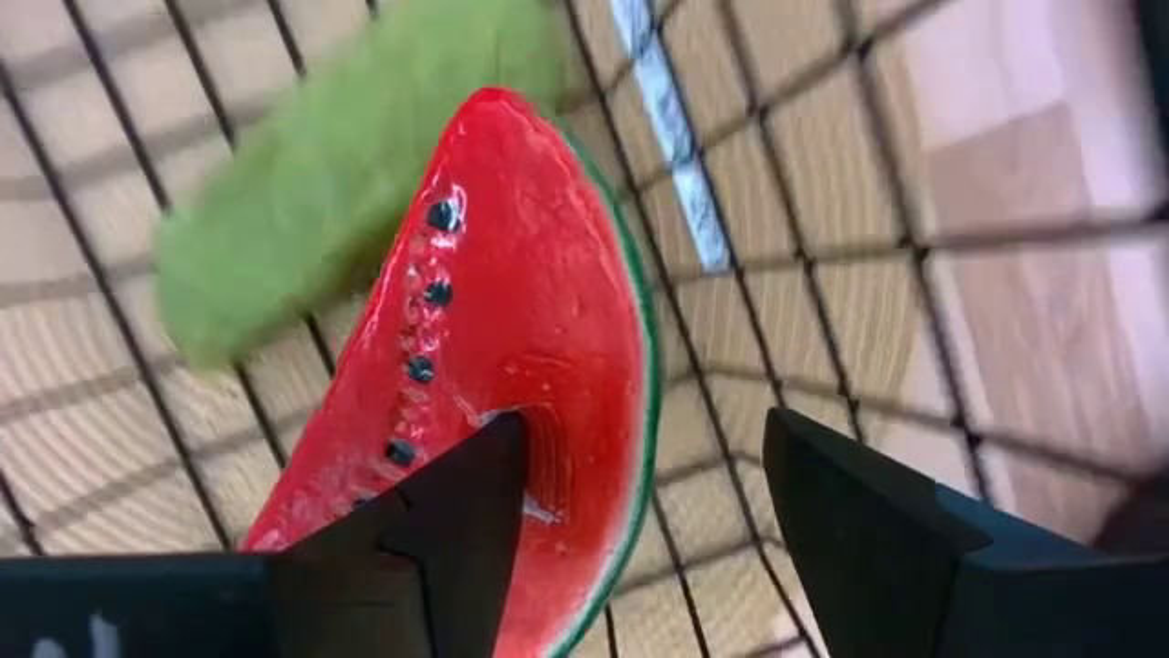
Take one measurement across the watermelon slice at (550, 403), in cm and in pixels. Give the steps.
Physical size ≈ 5.8 cm
Edge pixels: (364, 313), (652, 453)
Size in pixels = √((652 − 364)² + (453 − 313)²) = 320 px
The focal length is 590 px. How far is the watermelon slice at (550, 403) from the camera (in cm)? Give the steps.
Distance = focal length × physical size / size in pixels = 590 × 5.8 / 320 = 10.7 cm
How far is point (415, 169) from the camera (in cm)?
12.9
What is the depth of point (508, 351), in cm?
10.4
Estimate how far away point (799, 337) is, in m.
0.177
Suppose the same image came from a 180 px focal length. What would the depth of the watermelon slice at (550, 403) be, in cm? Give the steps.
Distance = focal length × physical size / size in pixels = 180 × 5.8 / 320 = 3.3 cm
